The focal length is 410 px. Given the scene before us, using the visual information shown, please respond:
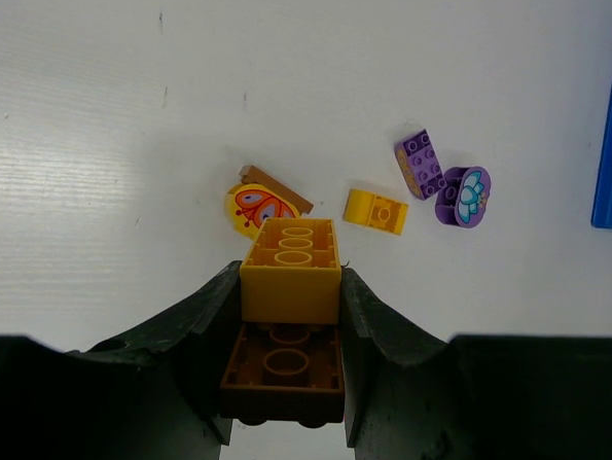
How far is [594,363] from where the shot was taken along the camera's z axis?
0.032 m

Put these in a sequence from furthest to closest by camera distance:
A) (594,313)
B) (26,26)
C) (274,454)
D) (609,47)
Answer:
(594,313)
(609,47)
(274,454)
(26,26)

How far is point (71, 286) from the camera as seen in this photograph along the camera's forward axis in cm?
31.3

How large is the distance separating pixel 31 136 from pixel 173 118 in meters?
0.101

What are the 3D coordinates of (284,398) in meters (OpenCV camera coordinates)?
(-0.005, 0.042, 0.101)

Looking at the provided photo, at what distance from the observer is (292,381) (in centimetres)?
10.9

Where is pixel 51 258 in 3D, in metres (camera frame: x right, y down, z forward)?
(-0.194, 0.022, 0.306)

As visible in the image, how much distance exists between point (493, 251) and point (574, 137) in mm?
180

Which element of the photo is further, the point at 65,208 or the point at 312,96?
the point at 312,96

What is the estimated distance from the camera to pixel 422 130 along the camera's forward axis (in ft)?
1.340

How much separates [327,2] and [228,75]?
4.51 inches

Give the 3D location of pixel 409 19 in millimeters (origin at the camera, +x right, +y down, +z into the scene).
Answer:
(101, -205, 389)

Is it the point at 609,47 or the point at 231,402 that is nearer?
the point at 231,402

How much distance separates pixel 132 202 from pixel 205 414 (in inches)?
10.54

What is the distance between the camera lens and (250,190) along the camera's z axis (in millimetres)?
323

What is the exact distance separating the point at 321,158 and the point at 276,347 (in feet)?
0.886

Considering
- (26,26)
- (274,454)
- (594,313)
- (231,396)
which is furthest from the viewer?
(594,313)

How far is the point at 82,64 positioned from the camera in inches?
11.70

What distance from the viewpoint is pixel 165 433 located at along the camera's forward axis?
0.068 m

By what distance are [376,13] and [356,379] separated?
0.379 m

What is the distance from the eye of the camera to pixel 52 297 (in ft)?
1.016

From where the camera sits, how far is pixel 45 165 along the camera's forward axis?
0.297m

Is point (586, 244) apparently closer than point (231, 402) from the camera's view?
No
